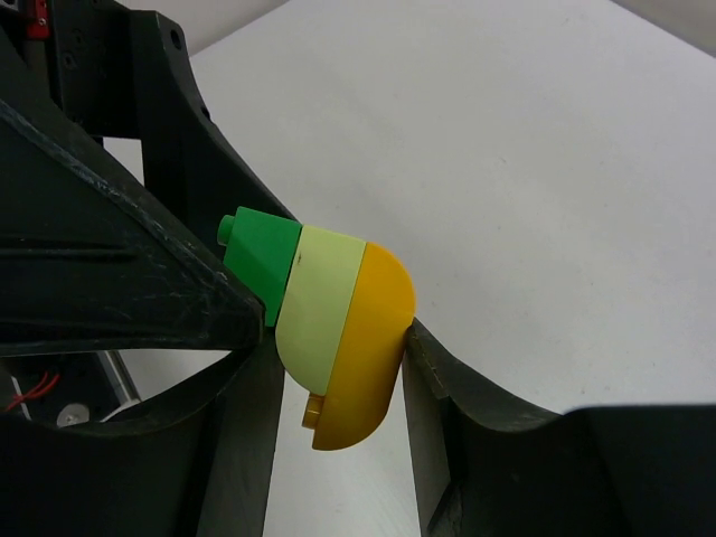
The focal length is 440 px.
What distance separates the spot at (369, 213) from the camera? 451 mm.
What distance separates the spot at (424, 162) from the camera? 470 mm.
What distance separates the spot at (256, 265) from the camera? 129 mm.
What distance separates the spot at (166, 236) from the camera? 102 mm.
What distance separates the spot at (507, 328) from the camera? 385 mm.
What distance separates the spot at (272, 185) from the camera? 482 mm.
